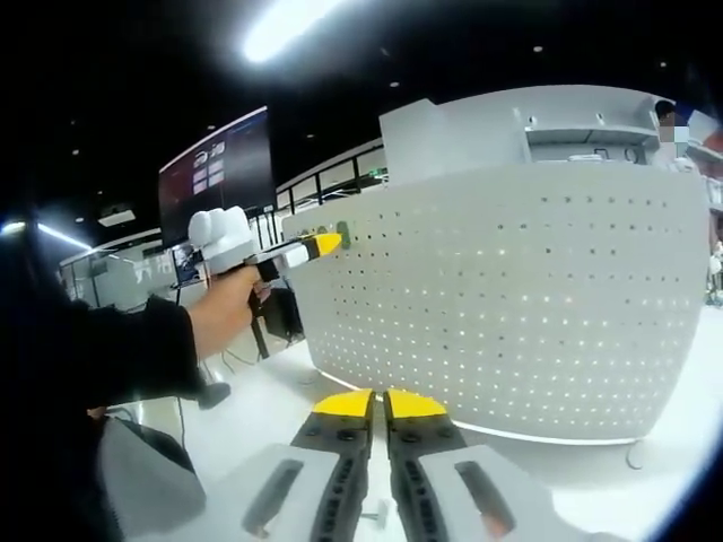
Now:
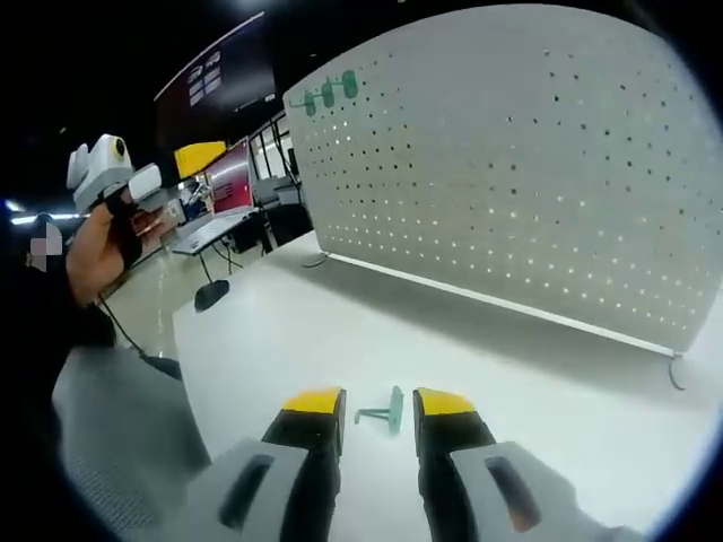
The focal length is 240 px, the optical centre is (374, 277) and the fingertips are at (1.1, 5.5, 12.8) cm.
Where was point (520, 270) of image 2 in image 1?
[487, 393]
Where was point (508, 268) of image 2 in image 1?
[477, 392]
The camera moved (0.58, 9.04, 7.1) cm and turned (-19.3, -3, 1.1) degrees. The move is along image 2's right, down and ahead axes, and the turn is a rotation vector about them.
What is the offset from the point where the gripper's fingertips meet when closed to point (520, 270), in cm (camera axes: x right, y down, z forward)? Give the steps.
In image 1: (487, 393)
Lens distortion: too large to triangulate
Estimated depth ~ 24.7 cm
Right of the camera ~ 17.3 cm
Down from the camera ~ -0.8 cm
Offset = (right, down, depth) - fingertips = (17.3, -0.8, 24.7) - (1.1, 5.5, 12.8) = (16.2, -6.3, 11.9) cm
Between the fingers? no
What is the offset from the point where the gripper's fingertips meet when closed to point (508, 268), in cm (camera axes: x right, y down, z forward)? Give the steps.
In image 1: (477, 392)
Lens distortion: too large to triangulate
Estimated depth ~ 25.7 cm
Right of the camera ~ 16.2 cm
Down from the camera ~ -1.1 cm
Offset = (right, down, depth) - fingertips = (16.2, -1.1, 25.7) - (1.1, 5.5, 12.8) = (15.1, -6.6, 12.9) cm
Between the fingers? no
